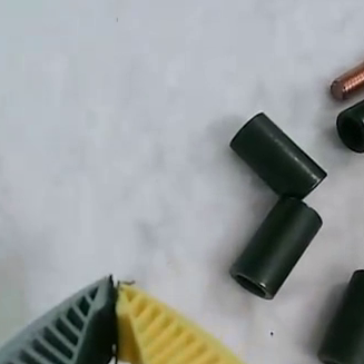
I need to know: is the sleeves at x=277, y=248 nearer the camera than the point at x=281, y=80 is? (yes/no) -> Yes
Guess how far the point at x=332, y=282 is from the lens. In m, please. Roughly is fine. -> 0.18 m
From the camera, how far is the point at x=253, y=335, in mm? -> 176 mm
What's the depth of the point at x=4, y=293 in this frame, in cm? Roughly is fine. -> 17 cm
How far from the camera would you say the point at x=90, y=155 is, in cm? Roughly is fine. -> 19 cm
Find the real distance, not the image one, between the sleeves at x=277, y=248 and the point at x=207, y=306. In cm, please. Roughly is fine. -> 3 cm
